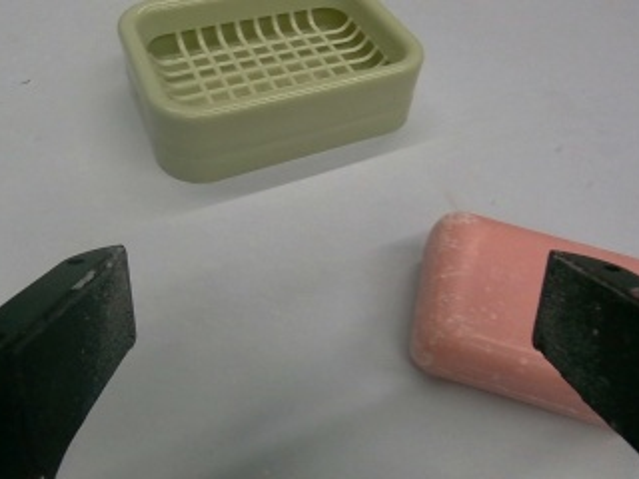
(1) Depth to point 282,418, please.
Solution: 13.1cm.
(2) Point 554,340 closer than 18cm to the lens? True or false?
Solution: True.
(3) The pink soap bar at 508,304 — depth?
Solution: 13.1cm.
